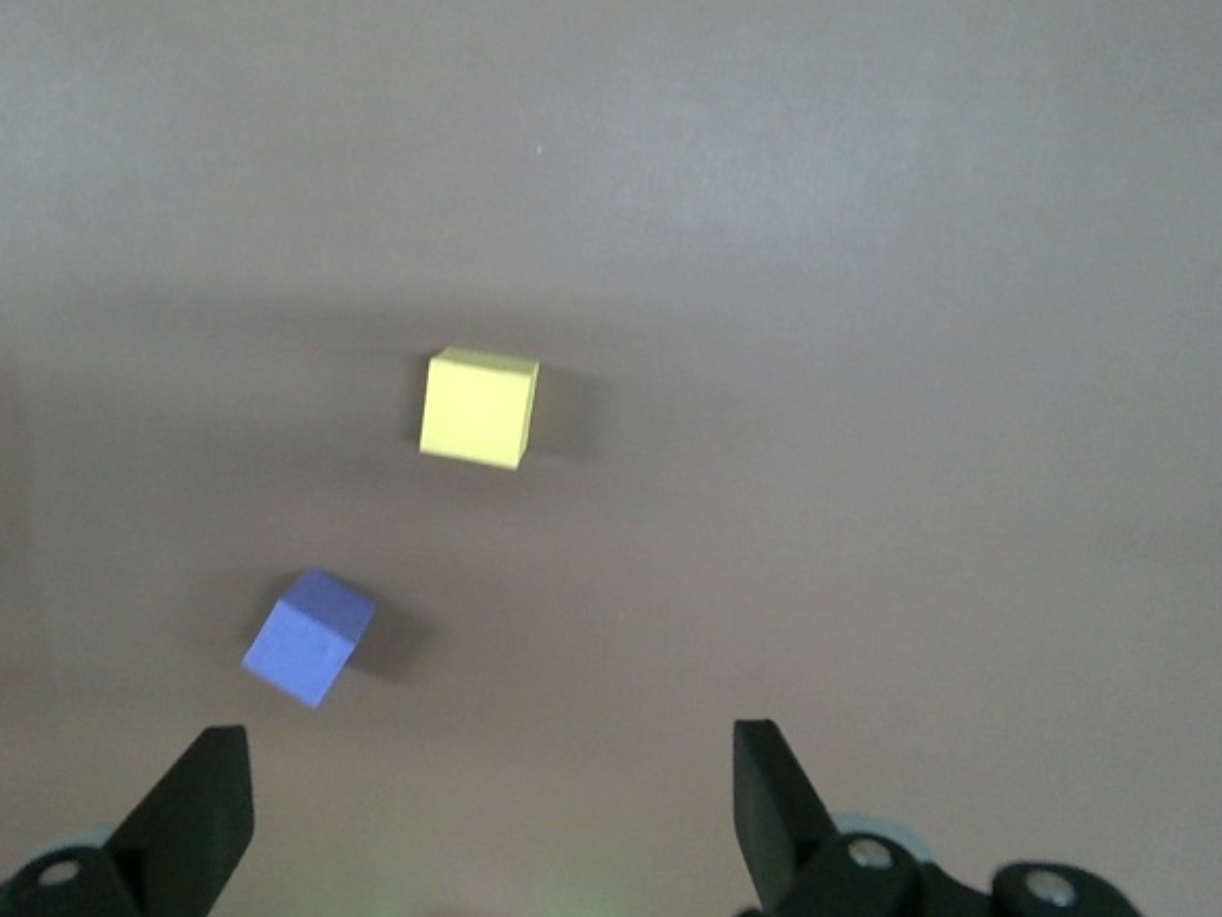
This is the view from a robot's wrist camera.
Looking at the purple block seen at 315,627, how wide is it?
5.9cm
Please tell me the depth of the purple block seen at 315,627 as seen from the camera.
55.3cm
